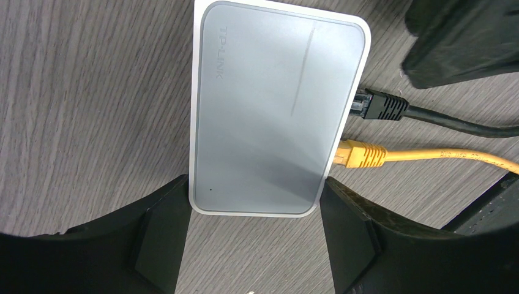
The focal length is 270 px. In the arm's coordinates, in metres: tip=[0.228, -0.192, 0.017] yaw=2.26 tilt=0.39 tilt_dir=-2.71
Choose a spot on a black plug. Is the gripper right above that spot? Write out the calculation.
Black plug: pixel (379, 106)
Spot straight below the gripper: (253, 179)
Error right in the image ≈ 0.062 m
Error up in the image ≈ 0.044 m
Image right, in the arm's axes = (cos(yaw), sin(yaw)) = (cos(2.26), sin(2.26)) = (-0.636, 0.772)
Image up, in the arm's axes = (-sin(yaw), cos(yaw)) = (-0.772, -0.636)
Move = error right · image right + error up · image up = 0.062 · (-0.636, 0.772) + 0.044 · (-0.772, -0.636) = (-0.073, 0.020) m
New position = tip + move = (0.228, -0.192) + (-0.073, 0.020) = (0.155, -0.172) m
Length of the move = √((-0.073)² + 0.020²) = 0.076 m
Lined up (within 0.02 m)? 0.076 ≥ 0.02, so no
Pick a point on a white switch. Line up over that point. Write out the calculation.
White switch: pixel (270, 110)
Spot straight below the gripper: (253, 179)
Error right in the image ≈ 0.006 m
Error up in the image ≈ 0.047 m
Image right, in the arm's axes = (cos(yaw), sin(yaw)) = (cos(2.26), sin(2.26)) = (-0.636, 0.772)
Image up, in the arm's axes = (-sin(yaw), cos(yaw)) = (-0.772, -0.636)
Move = error right · image right + error up · image up = 0.006 · (-0.636, 0.772) + 0.047 · (-0.772, -0.636) = (-0.040, -0.025) m
New position = tip + move = (0.228, -0.192) + (-0.040, -0.025) = (0.188, -0.217) m
Length of the move = √((-0.040)² + (-0.025)²) = 0.047 m
Lined up before the move (within 0.02 m)? 0.047 ≥ 0.02, so no
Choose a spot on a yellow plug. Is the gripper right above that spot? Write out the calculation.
Yellow plug: pixel (362, 155)
Spot straight below the gripper: (253, 179)
Error right in the image ≈ 0.057 m
Error up in the image ≈ 0.017 m
Image right, in the arm's axes = (cos(yaw), sin(yaw)) = (cos(2.26), sin(2.26)) = (-0.636, 0.772)
Image up, in the arm's axes = (-sin(yaw), cos(yaw)) = (-0.772, -0.636)
Move = error right · image right + error up · image up = 0.057 · (-0.636, 0.772) + 0.017 · (-0.772, -0.636) = (-0.049, 0.033) m
New position = tip + move = (0.228, -0.192) + (-0.049, 0.033) = (0.179, -0.159) m
Length of the move = √((-0.049)² + 0.033²) = 0.059 m
Lined up (within 0.02 m)? 0.059 ≥ 0.02, so no
